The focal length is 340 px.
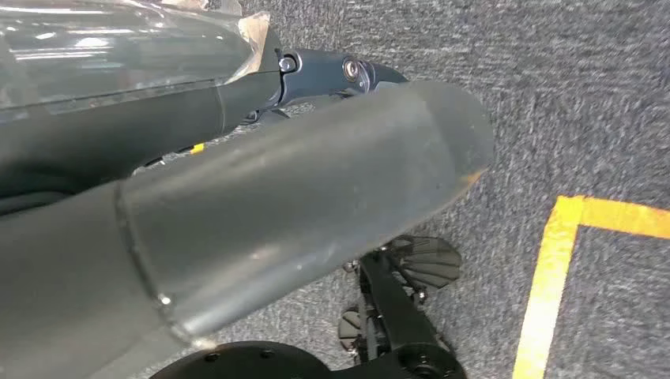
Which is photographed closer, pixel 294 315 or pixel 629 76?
pixel 629 76

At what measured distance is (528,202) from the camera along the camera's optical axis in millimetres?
298

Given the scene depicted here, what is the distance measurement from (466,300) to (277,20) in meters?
0.341

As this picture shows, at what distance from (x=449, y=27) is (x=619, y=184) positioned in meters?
0.190

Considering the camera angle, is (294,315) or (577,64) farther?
(294,315)

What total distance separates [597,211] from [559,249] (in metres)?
0.044

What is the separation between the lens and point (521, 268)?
310mm

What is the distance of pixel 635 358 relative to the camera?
28.8 cm

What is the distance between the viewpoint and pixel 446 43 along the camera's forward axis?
0.986 feet

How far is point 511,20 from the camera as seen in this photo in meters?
0.279

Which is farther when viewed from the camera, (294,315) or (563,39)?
(294,315)

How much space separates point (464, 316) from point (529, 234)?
10.2cm

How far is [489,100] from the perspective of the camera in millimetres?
296

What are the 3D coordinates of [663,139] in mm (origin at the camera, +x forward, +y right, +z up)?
(256, 248, 40)

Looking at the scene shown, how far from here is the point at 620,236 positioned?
0.908 feet

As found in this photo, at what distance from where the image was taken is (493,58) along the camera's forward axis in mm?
289

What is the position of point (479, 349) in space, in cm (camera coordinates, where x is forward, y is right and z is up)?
(33.7, 14.3, -15.6)

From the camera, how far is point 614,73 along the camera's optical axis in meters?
0.260

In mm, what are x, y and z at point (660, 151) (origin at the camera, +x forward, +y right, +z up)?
(258, 247, 31)

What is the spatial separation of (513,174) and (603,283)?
118mm

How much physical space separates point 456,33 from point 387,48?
6.1 cm
